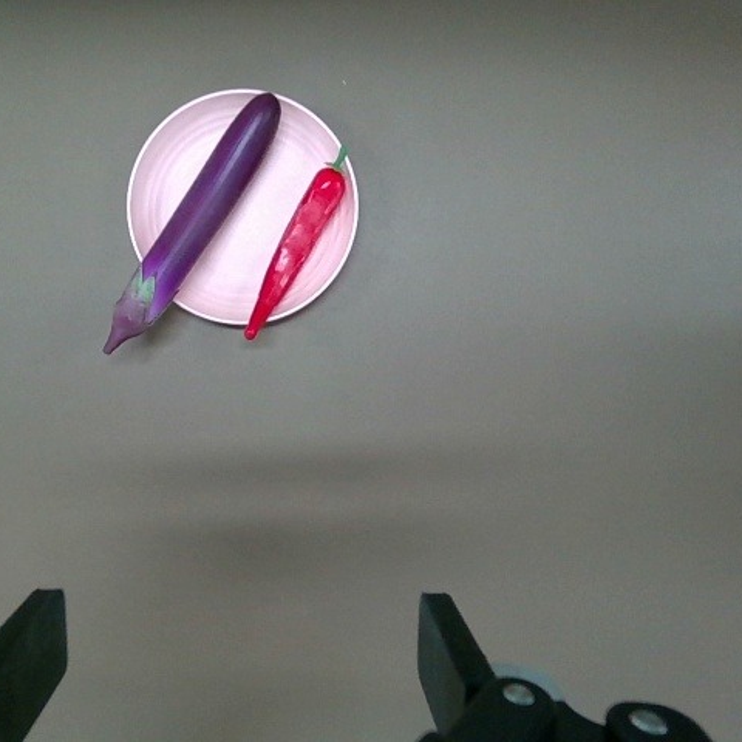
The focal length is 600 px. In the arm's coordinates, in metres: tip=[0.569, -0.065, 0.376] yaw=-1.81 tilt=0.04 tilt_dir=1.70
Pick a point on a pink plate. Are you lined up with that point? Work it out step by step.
Pink plate: at (221, 286)
Going straight down, the gripper lands at: (286, 403)
Gap right in the picture ≈ -0.057 m
Gap up in the picture ≈ 0.106 m
Picture right, in the arm's axes = (cos(yaw), sin(yaw)) = (cos(-1.81), sin(-1.81)) = (-0.237, -0.972)
Picture up, in the arm's axes = (-sin(yaw), cos(yaw)) = (0.972, -0.237)
Move = gap right · picture right + gap up · picture up = -0.057 · (-0.237, -0.972) + 0.106 · (0.972, -0.237) = (0.117, 0.030) m
Goal = tip + move = (0.569, -0.065) + (0.117, 0.030) = (0.686, -0.035) m
Length of the move = √(0.117² + 0.030²) = 0.121 m
Lined up (within 0.02 m)? 0.121 ≥ 0.02, so no
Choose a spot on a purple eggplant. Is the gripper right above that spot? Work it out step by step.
Purple eggplant: at (228, 170)
Going straight down, the gripper lands at: (286, 403)
Gap right in the picture ≈ -0.043 m
Gap up in the picture ≈ 0.197 m
Picture right, in the arm's axes = (cos(yaw), sin(yaw)) = (cos(-1.81), sin(-1.81)) = (-0.237, -0.972)
Picture up, in the arm's axes = (-sin(yaw), cos(yaw)) = (0.972, -0.237)
Move = gap right · picture right + gap up · picture up = -0.043 · (-0.237, -0.972) + 0.197 · (0.972, -0.237) = (0.202, -0.005) m
Goal = tip + move = (0.569, -0.065) + (0.202, -0.005) = (0.771, -0.070) m
Length of the move = √(0.202² + (-0.005)²) = 0.202 m
Lined up (within 0.02 m)? 0.202 ≥ 0.02, so no
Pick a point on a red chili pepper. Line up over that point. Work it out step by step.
Red chili pepper: at (325, 194)
Going straight down, the gripper lands at: (286, 403)
Gap right in the picture ≈ 0.036 m
Gap up in the picture ≈ 0.180 m
Picture right, in the arm's axes = (cos(yaw), sin(yaw)) = (cos(-1.81), sin(-1.81)) = (-0.237, -0.972)
Picture up, in the arm's axes = (-sin(yaw), cos(yaw)) = (0.972, -0.237)
Move = gap right · picture right + gap up · picture up = 0.036 · (-0.237, -0.972) + 0.180 · (0.972, -0.237) = (0.166, -0.078) m
Goal = tip + move = (0.569, -0.065) + (0.166, -0.078) = (0.735, -0.143) m
Length of the move = √(0.166² + (-0.078)²) = 0.183 m
Already lined up (within 0.02 m)? 0.183 ≥ 0.02, so no
